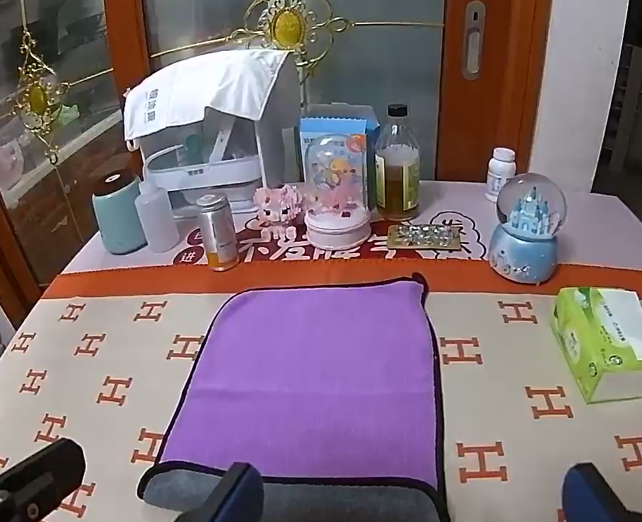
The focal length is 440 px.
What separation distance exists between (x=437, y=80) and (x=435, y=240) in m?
0.361

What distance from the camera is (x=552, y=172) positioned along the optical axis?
82.2 centimetres

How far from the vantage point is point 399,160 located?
679mm

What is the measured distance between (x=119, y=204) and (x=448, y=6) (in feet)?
2.252

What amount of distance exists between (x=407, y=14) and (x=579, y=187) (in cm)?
52.1

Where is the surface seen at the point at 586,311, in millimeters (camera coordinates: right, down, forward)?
(295, 48, 417)

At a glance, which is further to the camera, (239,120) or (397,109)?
(239,120)

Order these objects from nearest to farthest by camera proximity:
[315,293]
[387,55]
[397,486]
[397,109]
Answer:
1. [397,486]
2. [315,293]
3. [397,109]
4. [387,55]

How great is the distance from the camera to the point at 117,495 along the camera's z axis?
0.372 metres

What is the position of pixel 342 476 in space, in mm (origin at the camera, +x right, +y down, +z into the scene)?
(15, 196, 362)

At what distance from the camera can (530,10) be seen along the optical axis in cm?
64.0

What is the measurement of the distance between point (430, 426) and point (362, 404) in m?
0.076

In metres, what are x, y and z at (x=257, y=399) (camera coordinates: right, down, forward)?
(-0.073, 0.146, 0.451)

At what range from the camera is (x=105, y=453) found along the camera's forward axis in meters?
0.417

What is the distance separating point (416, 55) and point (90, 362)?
0.770 meters

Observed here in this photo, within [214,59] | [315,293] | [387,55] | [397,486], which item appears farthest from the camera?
[387,55]

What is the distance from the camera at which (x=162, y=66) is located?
84.0 centimetres

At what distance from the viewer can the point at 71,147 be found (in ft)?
3.309

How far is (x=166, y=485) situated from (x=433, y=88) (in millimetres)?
810

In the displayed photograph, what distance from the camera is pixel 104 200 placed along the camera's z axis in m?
0.713

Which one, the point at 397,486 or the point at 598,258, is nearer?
the point at 397,486

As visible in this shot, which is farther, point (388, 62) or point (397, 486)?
point (388, 62)

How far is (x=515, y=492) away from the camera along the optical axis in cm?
32.2
